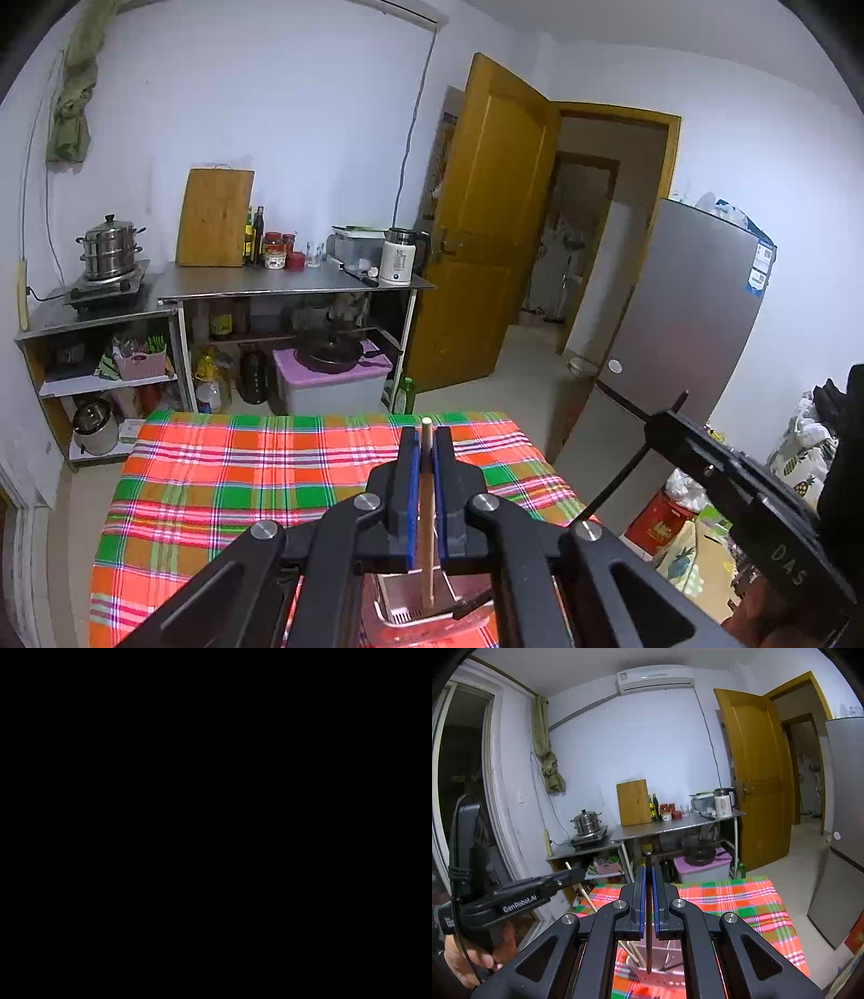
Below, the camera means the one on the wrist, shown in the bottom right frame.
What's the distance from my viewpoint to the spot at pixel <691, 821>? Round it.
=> 1.4 m
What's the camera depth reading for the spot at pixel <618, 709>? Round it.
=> 1.5 m
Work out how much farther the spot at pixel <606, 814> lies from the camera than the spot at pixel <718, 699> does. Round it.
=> 0.7 m
